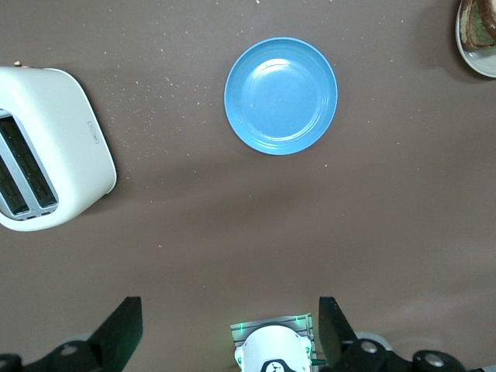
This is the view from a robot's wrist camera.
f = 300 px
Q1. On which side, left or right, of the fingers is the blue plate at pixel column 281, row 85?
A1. Right.

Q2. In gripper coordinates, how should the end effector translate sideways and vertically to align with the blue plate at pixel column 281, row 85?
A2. 6 cm to the right / 21 cm up.

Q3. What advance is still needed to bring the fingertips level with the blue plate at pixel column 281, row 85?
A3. About 39 cm.

